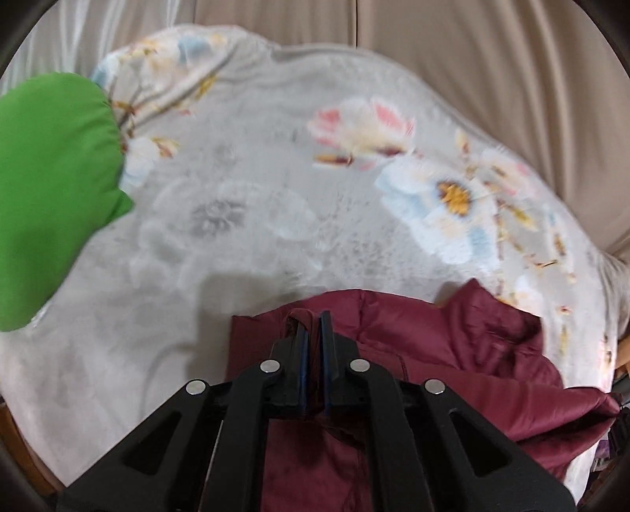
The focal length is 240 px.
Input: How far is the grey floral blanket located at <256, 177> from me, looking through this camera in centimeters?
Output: ~28.8 cm.
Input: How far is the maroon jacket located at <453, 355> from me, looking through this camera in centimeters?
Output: ~20.0 cm.
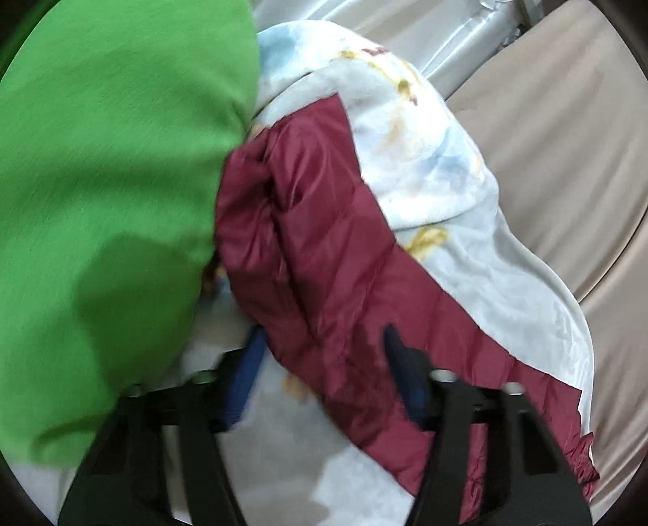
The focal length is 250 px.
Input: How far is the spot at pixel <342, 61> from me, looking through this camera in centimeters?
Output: ~13.0 cm.
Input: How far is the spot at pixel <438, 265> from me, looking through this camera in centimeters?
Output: ~22.3 cm.
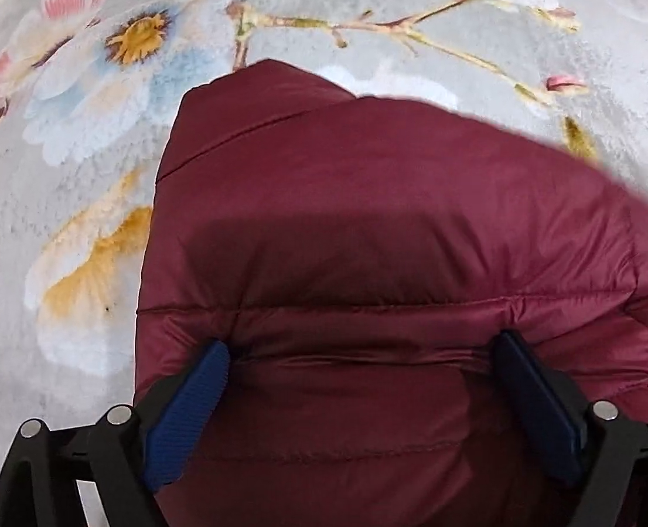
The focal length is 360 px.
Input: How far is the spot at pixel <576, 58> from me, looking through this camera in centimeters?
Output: ~20.5 cm.
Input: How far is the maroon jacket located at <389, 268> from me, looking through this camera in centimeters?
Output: ~11.3 cm.
